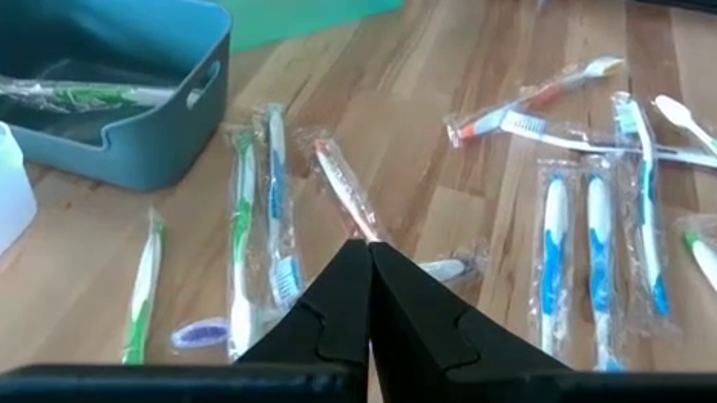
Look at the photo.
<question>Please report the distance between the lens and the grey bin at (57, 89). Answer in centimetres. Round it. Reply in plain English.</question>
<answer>The distance from the camera to the grey bin at (57, 89) is 35 cm.</answer>
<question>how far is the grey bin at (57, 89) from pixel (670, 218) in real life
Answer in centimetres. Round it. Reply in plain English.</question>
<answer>Straight-line distance, pixel (670, 218) to the grey bin at (57, 89): 45 cm.</answer>
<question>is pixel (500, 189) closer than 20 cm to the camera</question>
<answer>no</answer>
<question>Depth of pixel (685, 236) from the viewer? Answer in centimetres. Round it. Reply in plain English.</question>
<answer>The distance between the lens and pixel (685, 236) is 35 cm.</answer>
